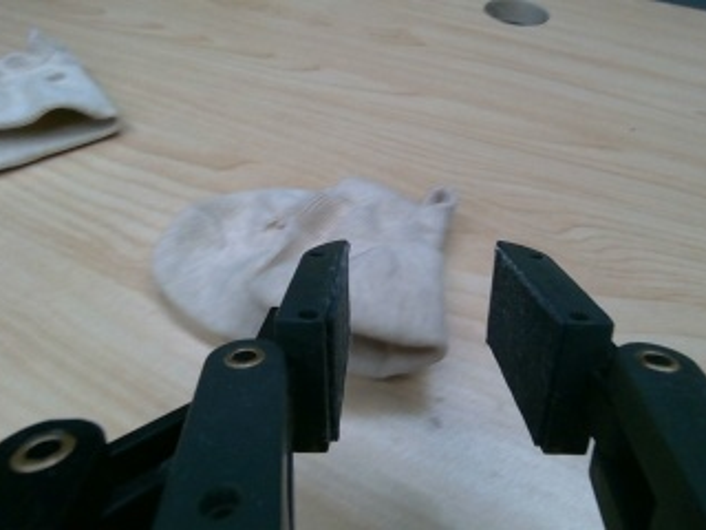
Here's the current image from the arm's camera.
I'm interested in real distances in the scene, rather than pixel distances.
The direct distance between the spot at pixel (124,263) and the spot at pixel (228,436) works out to 15 cm.
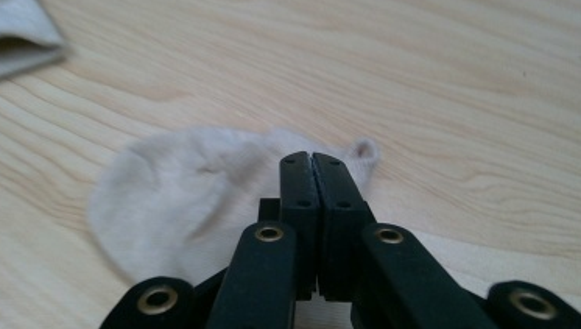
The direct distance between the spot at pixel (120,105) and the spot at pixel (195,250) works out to 10 cm.
